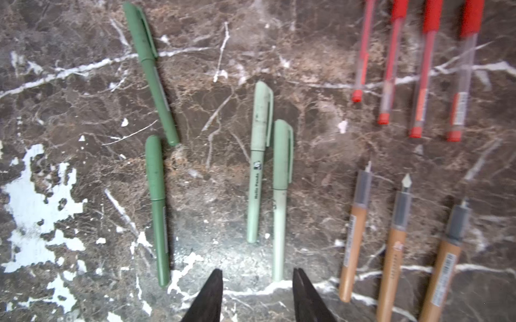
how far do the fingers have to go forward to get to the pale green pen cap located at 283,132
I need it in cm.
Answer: 9 cm.
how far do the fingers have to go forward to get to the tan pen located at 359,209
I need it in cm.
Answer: 6 cm.
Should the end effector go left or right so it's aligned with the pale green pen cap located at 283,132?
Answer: Right.
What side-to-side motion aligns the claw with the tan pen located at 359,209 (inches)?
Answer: 4 in right.
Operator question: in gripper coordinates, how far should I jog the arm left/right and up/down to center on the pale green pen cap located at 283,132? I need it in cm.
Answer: 3 cm right, 4 cm up.
